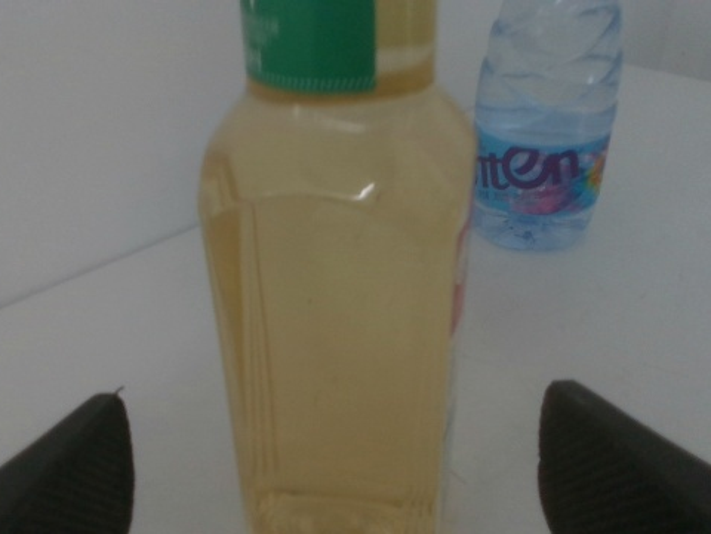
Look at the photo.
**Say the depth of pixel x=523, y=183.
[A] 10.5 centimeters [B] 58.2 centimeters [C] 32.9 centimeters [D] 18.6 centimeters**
[C] 32.9 centimeters

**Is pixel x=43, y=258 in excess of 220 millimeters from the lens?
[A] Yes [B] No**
[A] Yes

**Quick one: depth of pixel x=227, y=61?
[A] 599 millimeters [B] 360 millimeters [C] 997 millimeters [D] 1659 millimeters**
[B] 360 millimeters

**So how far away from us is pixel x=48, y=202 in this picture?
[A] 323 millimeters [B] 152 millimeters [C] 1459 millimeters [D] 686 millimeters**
[A] 323 millimeters

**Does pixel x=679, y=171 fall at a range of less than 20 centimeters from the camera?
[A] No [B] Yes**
[A] No

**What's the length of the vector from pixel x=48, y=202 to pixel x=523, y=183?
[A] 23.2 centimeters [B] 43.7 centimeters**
[A] 23.2 centimeters

